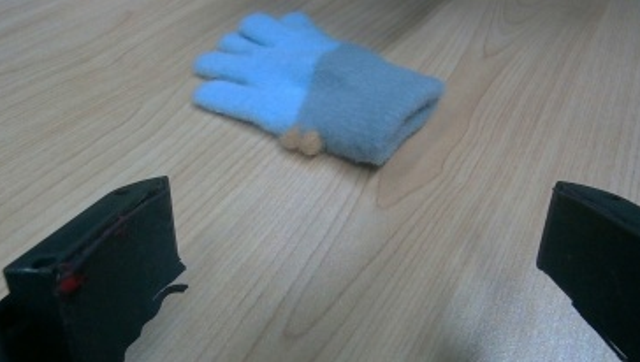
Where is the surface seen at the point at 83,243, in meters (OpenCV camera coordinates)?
(-0.038, 0.010, 0.061)

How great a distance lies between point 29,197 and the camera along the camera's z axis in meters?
0.154

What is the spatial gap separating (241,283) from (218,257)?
14 mm

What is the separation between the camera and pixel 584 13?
0.249 m

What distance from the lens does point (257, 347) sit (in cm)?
11.4

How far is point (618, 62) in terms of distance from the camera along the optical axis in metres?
0.209

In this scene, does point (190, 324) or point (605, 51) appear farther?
point (605, 51)

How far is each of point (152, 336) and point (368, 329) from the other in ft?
0.217

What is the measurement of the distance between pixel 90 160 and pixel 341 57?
123 millimetres

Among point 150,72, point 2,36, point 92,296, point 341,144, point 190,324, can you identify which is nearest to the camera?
point 92,296

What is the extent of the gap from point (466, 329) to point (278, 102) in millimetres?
120

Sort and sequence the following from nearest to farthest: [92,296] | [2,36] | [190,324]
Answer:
[92,296]
[190,324]
[2,36]

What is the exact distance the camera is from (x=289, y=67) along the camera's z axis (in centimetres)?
18.8

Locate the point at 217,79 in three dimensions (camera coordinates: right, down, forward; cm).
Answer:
(-5.4, -5.4, 20.2)

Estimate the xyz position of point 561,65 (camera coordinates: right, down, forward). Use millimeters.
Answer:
(134, -64, 209)

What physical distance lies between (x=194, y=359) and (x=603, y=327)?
102 millimetres

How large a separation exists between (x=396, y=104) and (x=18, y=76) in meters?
0.210

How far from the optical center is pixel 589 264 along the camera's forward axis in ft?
0.240

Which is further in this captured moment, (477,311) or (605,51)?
(605,51)

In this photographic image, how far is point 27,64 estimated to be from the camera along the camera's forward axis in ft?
0.725

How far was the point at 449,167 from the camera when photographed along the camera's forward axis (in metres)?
0.160

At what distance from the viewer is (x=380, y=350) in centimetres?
11.2

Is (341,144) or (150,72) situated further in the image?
(150,72)
